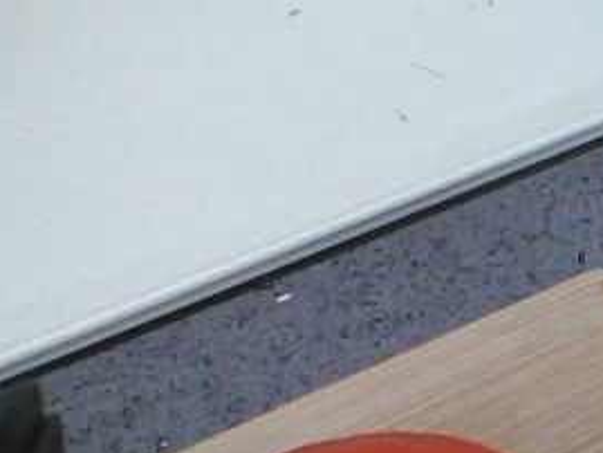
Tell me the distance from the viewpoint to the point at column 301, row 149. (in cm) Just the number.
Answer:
27
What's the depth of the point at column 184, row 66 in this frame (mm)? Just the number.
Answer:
290
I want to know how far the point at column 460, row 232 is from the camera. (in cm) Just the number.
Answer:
26
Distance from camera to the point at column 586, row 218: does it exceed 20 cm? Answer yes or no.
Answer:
yes
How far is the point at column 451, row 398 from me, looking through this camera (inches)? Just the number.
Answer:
8
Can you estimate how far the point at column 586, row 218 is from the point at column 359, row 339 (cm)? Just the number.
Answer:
6
